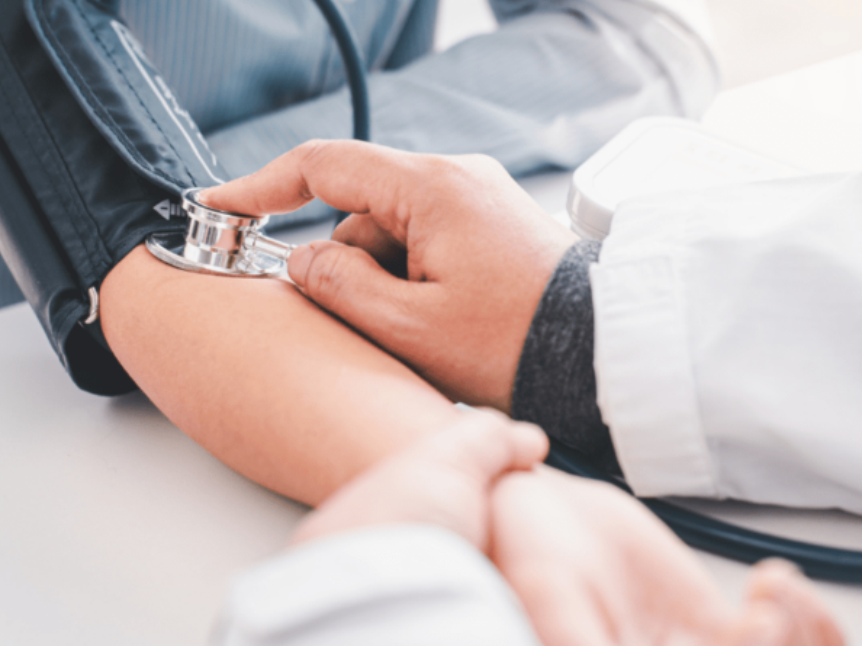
depth of the surface at x=248, y=102
Use meters. Answer in a sentence.
I'd say 0.66 meters.
Range to the blood pressure cuff seen at x=57, y=144, in meters? Tell me briefly.
Looks like 0.45 meters.
I need to know which of the surface at x=151, y=494 and the surface at x=18, y=372 is farther from the camera. Answer in a sentence.
It would be the surface at x=18, y=372.
How far is the dark grey sweater cuff seen at x=563, y=366 from where the picture was taken, in meters? Tell me briefly.
Roughly 0.38 meters.
how far away is the dark grey sweater cuff seen at x=563, y=366 from the blood pressure cuff seen at x=57, y=144
Use meters. Answer in a sentence.
I'd say 0.22 meters.
